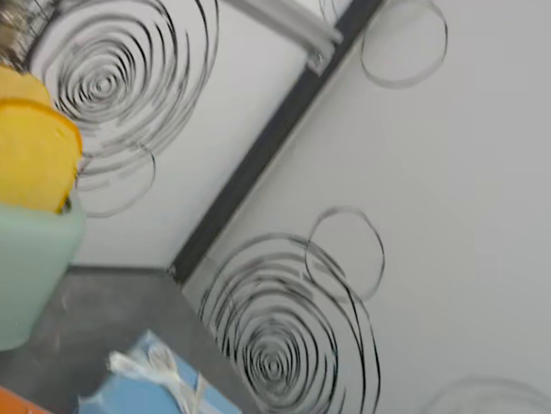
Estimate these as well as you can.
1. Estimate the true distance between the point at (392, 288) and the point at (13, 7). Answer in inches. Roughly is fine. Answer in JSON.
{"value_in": 23}
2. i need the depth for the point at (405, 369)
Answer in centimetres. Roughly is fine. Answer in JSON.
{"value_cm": 75}
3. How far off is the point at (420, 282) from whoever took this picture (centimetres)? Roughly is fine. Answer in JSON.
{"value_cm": 75}
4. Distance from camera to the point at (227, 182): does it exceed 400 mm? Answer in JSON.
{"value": true}
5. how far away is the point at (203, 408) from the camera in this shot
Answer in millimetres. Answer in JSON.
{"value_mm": 572}
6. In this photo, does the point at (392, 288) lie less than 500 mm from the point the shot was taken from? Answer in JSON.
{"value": false}
